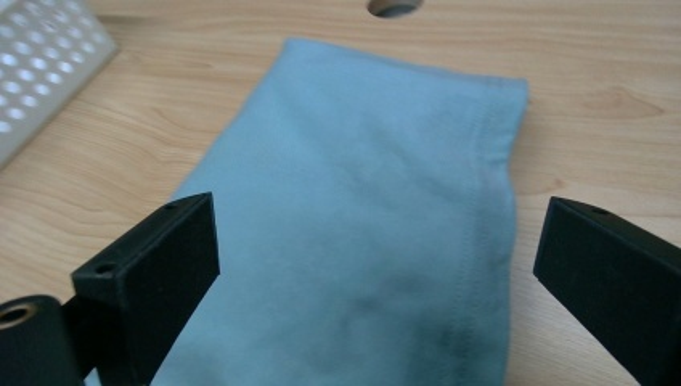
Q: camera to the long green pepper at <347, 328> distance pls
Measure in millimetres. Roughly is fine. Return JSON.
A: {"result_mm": null}
Q: Give a pixel on the cloth, and its distance along the optical axis in millimetres. Return JSON.
A: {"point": [362, 161], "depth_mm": 174}
Q: Check: point <558, 20> nearer than 600 mm to camera? Return JSON.
A: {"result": true}
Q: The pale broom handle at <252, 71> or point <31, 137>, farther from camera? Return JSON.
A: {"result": null}
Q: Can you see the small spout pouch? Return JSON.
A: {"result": false}
